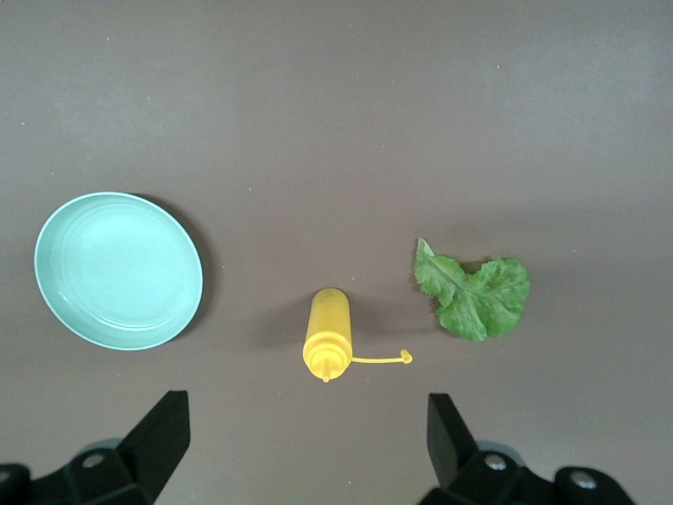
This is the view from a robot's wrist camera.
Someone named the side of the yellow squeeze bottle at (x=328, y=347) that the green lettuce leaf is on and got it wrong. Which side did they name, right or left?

left

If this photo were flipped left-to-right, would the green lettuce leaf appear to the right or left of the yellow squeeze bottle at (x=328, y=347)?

left

